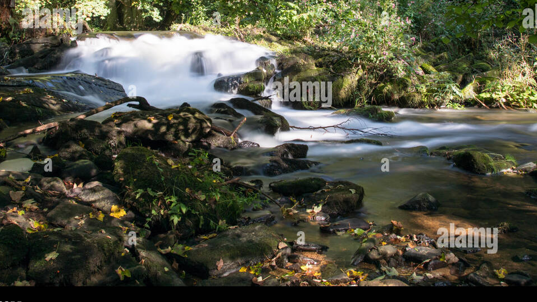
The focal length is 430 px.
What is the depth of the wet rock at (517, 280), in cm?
344.5
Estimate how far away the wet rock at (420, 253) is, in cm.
380.9
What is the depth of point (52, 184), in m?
4.438
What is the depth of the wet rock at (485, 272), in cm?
347.7
